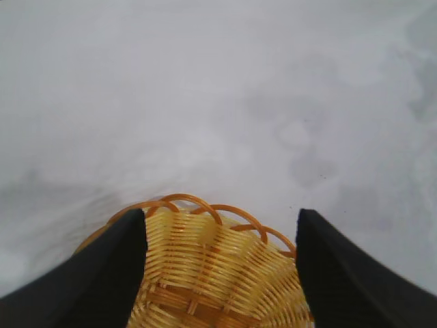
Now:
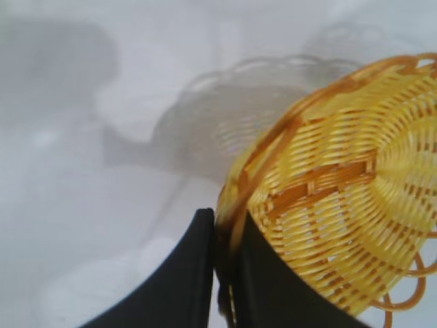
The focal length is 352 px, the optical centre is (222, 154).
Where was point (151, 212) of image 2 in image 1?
hidden
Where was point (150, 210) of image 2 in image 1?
hidden
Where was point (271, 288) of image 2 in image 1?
on the gripper
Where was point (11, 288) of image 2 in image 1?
out of view
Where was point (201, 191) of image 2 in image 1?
hidden
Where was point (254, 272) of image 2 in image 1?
on the gripper
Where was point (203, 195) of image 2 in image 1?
hidden
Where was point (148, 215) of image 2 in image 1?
hidden
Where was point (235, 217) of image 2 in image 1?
on the gripper
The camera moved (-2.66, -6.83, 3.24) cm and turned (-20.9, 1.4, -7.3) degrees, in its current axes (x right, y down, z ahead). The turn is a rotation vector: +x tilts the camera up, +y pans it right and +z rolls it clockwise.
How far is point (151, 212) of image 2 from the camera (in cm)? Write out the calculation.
Same point in image 1: hidden, so can't triangulate
Depth by eye ≈ 22.2 cm
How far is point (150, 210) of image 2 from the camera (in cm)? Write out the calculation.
Same point in image 1: hidden, so can't triangulate
Depth by eye ≈ 22.1 cm
